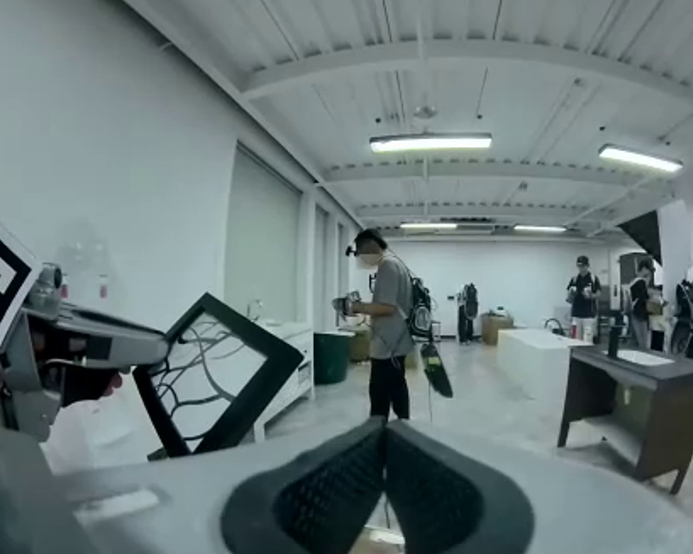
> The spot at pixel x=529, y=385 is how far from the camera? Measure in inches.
91.7 inches
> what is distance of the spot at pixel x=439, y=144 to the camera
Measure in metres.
2.326 metres
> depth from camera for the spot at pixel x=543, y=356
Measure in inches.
83.6 inches
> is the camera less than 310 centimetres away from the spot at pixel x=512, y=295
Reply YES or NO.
NO
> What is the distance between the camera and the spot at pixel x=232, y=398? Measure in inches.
6.6 inches
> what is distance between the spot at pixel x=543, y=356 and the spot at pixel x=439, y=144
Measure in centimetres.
244.1 centimetres
